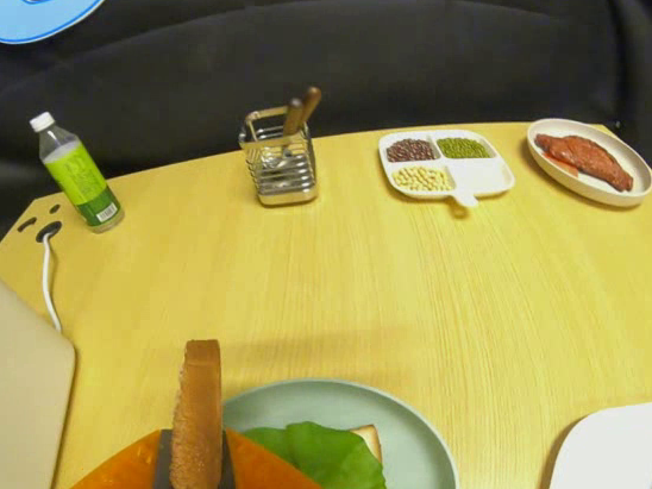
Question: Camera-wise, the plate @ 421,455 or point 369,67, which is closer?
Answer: The plate @ 421,455

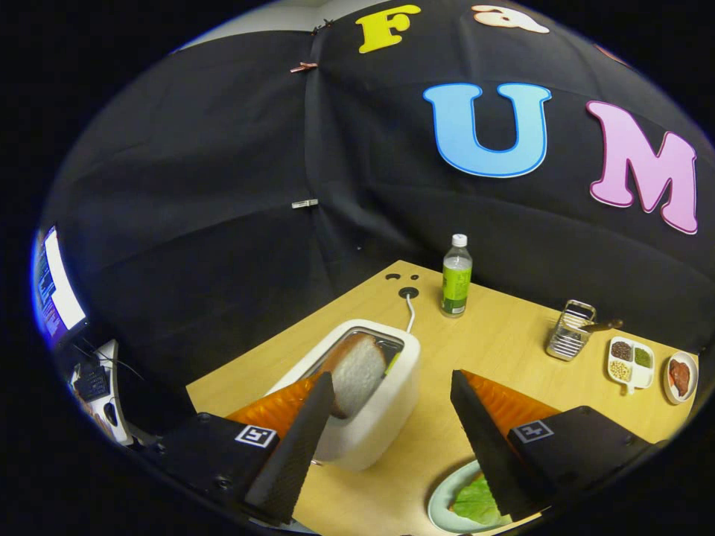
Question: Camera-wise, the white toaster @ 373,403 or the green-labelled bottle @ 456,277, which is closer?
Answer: The white toaster

